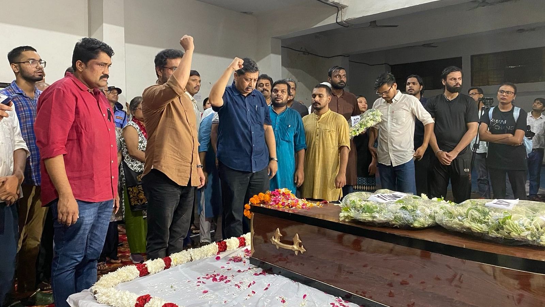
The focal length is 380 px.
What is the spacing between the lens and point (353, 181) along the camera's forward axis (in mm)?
3891

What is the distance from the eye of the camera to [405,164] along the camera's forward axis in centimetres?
364

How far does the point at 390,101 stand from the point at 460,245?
269 centimetres

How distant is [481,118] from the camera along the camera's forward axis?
4.54m

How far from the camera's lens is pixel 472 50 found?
695 cm

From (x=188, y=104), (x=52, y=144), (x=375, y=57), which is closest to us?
(x=52, y=144)

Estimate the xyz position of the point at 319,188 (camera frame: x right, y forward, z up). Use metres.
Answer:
(0.43, 3.42, -0.32)

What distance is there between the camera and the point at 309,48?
863 cm

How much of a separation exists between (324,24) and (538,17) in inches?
124

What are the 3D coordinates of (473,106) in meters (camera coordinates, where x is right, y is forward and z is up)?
(2.00, 3.77, 0.47)

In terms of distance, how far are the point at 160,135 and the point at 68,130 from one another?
0.49 m

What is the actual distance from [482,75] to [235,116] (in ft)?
18.4

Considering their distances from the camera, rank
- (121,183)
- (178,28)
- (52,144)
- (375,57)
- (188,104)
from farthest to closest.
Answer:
1. (375,57)
2. (178,28)
3. (121,183)
4. (188,104)
5. (52,144)

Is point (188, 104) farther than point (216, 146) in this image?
No

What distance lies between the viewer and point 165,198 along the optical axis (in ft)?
6.88

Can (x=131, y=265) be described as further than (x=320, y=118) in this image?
No

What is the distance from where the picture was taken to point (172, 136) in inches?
84.4

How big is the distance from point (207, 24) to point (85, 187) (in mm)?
5092

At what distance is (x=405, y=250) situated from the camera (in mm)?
1357

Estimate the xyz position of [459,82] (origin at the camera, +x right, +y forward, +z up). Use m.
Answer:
(1.88, 3.81, 0.71)

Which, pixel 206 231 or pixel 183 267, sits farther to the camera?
pixel 206 231

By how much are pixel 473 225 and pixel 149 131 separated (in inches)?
67.1

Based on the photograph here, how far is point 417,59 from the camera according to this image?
8.15 metres
